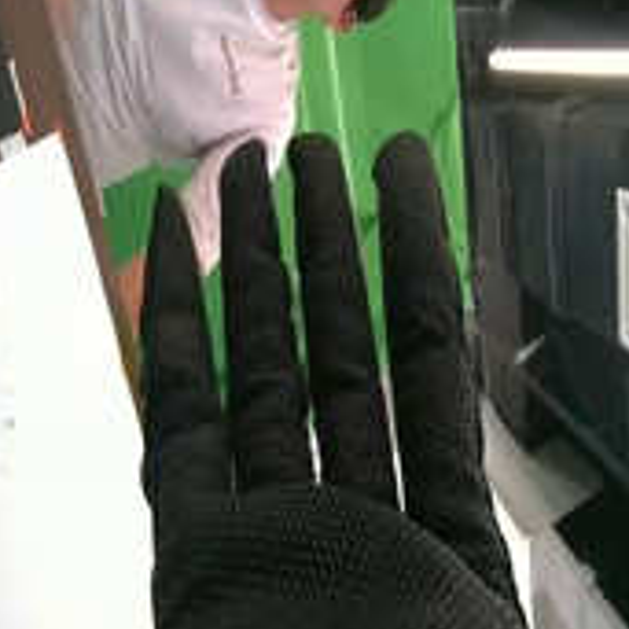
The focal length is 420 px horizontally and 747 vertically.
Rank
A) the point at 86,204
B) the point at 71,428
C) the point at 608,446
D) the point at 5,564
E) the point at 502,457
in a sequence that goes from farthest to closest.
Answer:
the point at 502,457 > the point at 608,446 > the point at 86,204 > the point at 71,428 > the point at 5,564

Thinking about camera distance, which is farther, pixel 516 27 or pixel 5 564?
pixel 516 27

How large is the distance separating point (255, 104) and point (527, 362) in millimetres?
2732

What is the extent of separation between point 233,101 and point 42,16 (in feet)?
1.247

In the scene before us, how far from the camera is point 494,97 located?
242.9cm

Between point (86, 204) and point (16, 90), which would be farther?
point (86, 204)

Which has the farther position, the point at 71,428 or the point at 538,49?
the point at 538,49

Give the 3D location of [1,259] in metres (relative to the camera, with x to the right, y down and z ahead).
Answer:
(-0.211, -0.021, 0.277)

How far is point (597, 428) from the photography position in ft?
8.326

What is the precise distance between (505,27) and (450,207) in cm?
111.7

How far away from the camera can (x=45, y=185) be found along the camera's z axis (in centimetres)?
35.6

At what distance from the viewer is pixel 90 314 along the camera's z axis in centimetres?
39.9

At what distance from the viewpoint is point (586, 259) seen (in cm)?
208.7

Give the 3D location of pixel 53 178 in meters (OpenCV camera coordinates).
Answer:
(-0.237, -0.069, 0.372)

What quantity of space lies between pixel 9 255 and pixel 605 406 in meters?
2.921

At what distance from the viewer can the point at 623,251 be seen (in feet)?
6.114

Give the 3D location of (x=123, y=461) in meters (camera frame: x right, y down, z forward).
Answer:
(-0.192, 0.083, 0.417)

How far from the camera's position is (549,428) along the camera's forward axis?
128.70 inches

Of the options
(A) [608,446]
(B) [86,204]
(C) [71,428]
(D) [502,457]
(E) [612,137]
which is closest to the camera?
(C) [71,428]

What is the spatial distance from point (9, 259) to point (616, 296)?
2379 mm

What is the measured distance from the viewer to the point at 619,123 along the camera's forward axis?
1807 millimetres

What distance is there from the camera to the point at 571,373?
2.618 m

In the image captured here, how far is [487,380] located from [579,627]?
4.101 feet
